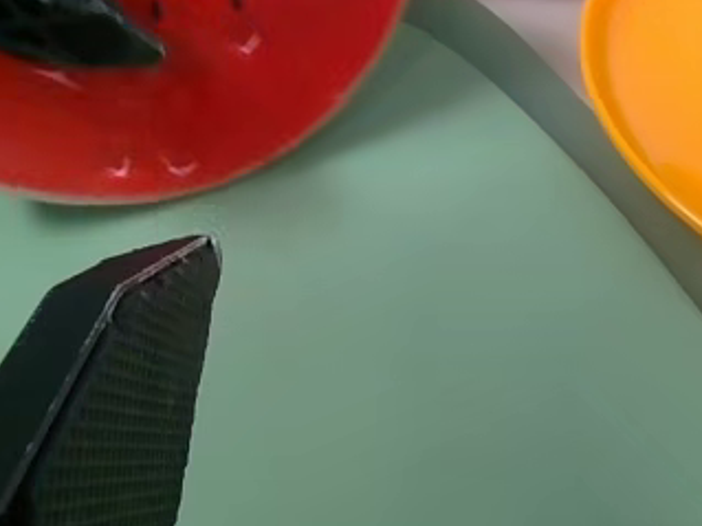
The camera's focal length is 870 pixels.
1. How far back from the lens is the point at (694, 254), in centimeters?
21.4 cm
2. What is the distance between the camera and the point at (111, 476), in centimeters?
7.3 cm
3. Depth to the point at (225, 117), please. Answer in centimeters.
23.6 cm
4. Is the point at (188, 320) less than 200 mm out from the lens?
Yep
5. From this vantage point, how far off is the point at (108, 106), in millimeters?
221 mm
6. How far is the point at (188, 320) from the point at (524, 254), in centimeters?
14.2 cm
